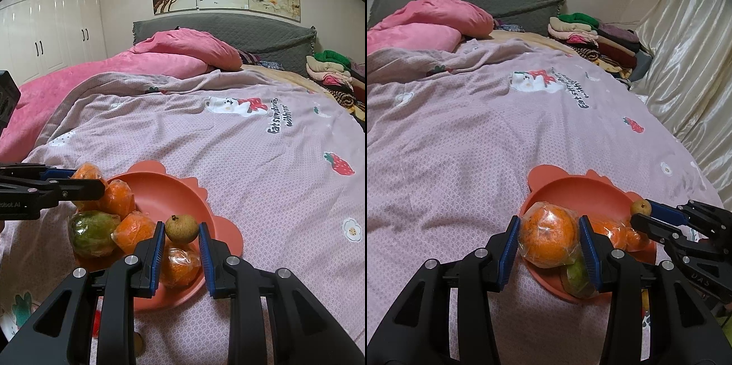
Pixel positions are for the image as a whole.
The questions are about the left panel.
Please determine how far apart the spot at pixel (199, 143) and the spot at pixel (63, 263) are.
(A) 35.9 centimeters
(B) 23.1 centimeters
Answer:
B
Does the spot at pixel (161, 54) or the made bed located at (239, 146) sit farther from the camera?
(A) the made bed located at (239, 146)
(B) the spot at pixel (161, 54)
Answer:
B
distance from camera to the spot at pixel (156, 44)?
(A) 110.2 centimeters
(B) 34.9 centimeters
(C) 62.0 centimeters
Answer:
C
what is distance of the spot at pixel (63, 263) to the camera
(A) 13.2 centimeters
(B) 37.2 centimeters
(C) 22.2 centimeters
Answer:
A
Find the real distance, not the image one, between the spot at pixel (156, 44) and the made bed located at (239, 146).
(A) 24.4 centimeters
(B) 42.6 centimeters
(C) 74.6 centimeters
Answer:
C
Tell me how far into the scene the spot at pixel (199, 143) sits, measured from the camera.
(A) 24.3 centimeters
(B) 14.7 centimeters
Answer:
A
